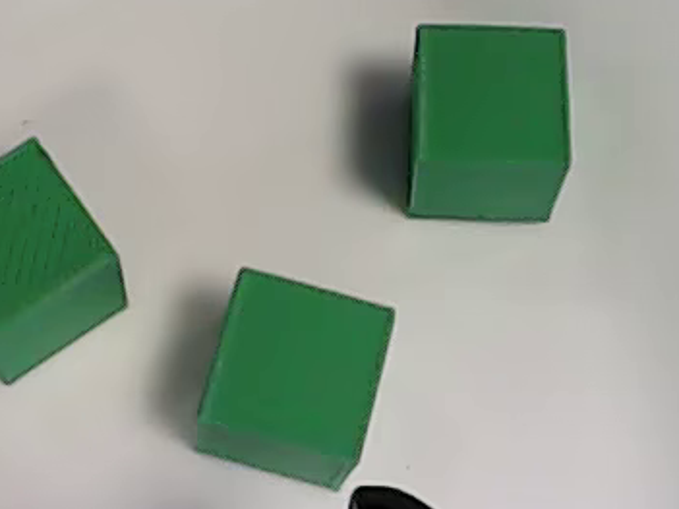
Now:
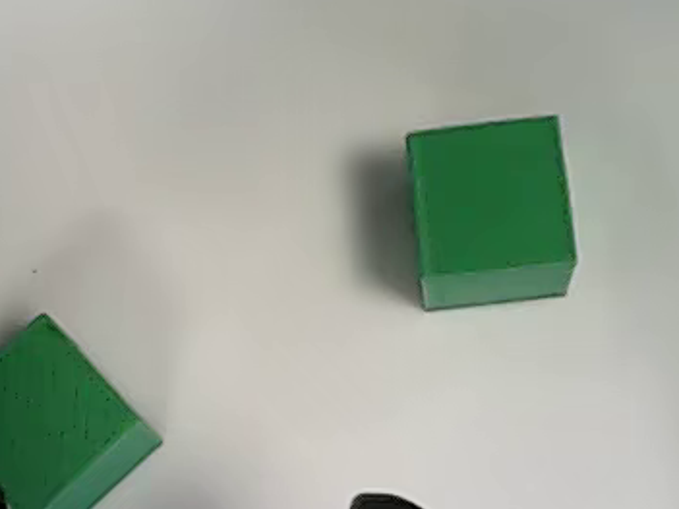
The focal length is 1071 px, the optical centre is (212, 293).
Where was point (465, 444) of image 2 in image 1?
[434, 346]
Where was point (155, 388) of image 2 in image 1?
[129, 247]
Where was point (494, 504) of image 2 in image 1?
[458, 410]
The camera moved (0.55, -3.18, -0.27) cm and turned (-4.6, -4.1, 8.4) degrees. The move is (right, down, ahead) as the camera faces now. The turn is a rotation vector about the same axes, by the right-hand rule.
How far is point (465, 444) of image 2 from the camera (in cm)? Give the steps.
Same point in image 1: (434, 346)
Lens distortion: too large to triangulate
Depth by eye ~ 15.1 cm
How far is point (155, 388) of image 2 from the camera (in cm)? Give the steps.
Same point in image 1: (129, 247)
Lens distortion: small
With the camera's turn undone = (129, 247) rotated by (4.6, 4.1, -8.4) degrees = (193, 168)
Shift in y = 168 - 388 = -220 px
Pixels from centre = 168 - 293 = -125 px
Depth = (focal length * move down - pixels from centre * move ahead) / shift = (1071 * (-3.18) - (-125) * (-0.27)) / (-220) = (-3405.78 - 33.75) / (-220) = -3439.53 / (-220) = 15.6 cm
